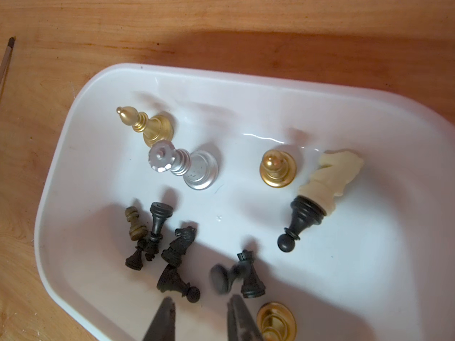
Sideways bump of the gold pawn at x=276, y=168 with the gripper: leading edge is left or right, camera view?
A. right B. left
A

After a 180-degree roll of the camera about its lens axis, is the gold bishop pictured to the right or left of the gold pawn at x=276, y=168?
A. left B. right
B

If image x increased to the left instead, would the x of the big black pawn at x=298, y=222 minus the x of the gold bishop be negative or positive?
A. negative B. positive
A

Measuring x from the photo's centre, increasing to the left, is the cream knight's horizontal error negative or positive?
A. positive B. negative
B

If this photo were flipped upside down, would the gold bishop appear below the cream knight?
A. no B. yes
B

